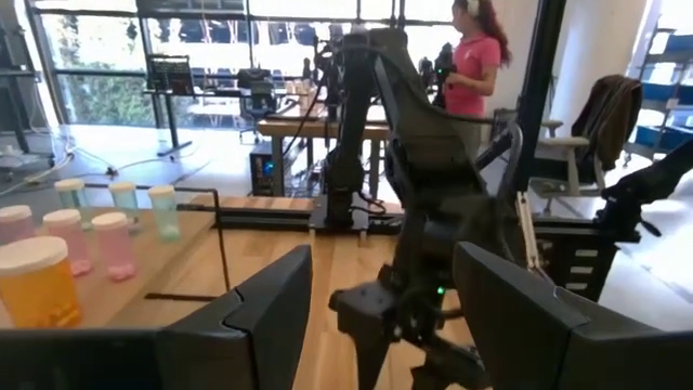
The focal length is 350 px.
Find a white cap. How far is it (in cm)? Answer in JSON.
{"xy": [35, 254], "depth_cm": 24.6}
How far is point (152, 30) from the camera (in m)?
3.88
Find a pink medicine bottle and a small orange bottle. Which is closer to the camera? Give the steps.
Pink medicine bottle: at (112, 226), depth ≈ 30.8 cm
Small orange bottle: at (37, 282), depth ≈ 24.3 cm
Compare the depths: 24.3 < 30.8
Closer: small orange bottle
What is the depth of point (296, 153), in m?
3.03
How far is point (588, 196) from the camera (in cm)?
217.0
